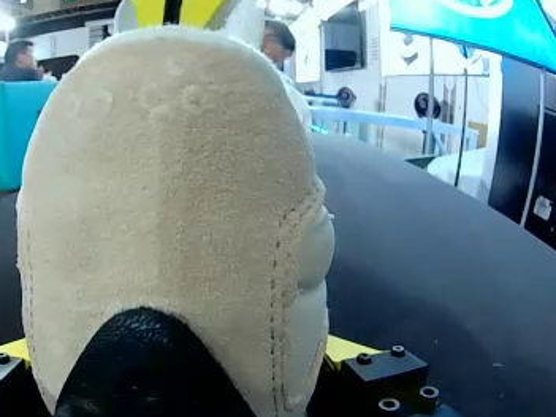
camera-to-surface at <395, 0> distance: 115 cm
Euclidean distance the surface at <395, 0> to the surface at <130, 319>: 151 cm
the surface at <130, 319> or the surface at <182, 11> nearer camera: the surface at <130, 319>
